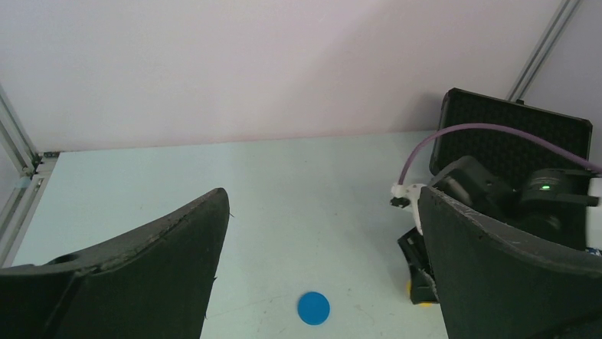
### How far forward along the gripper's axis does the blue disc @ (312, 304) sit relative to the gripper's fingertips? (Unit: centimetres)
6.7

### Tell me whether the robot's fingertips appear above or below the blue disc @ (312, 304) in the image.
above

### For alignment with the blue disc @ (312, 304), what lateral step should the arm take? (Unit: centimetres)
2.1 to the left

